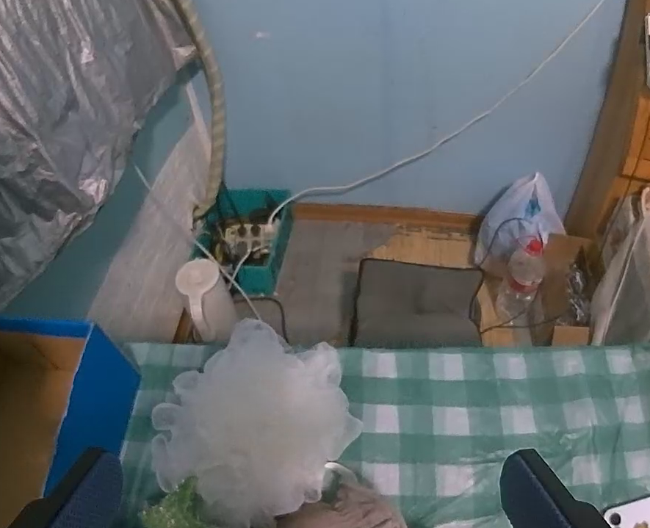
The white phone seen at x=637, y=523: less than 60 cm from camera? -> Yes.
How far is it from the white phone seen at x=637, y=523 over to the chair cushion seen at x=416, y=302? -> Approximately 75 cm.
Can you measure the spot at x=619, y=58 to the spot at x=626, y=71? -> Approximately 6 cm.
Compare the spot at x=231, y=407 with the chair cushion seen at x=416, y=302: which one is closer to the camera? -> The spot at x=231, y=407.
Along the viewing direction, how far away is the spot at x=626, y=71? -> Approximately 89 cm.
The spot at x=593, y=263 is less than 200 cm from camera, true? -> Yes.
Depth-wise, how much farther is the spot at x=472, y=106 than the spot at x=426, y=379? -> Approximately 74 cm.
